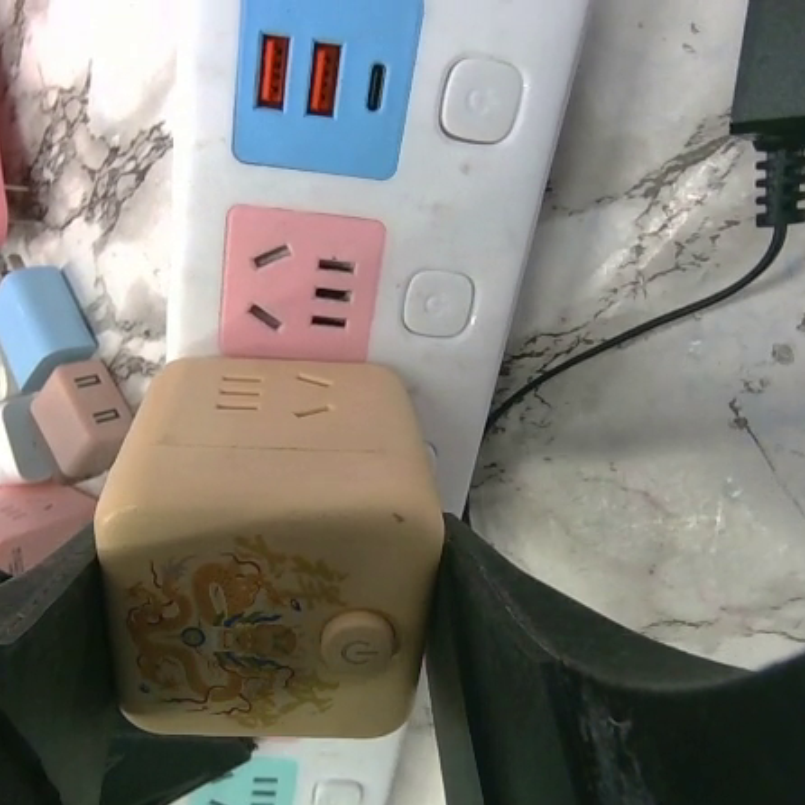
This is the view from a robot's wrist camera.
Q1. To slide the long white power strip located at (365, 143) toward the tan cube-shaped plug located at (83, 416), which way should I push it, left or right, from the camera's view?
A1. Left.

Q2. Suppose the picture is rotated 270 degrees counterclockwise. Is the tan cube-shaped plug located at (83, 416) then in the top or bottom half?
A2. Top.

Q3. A robot ignoring depth compares the image sizes of the tan cube-shaped plug located at (83, 416) and the long white power strip. Would it overestimate or underestimate the true size of the tan cube-shaped plug located at (83, 416) relative to the long white power strip?
A3. Underestimate.

Q4. If you read the image row by row starting at the top edge, which of the long white power strip or the tan cube-shaped plug located at (83, 416) comes up first?
A4. The long white power strip.

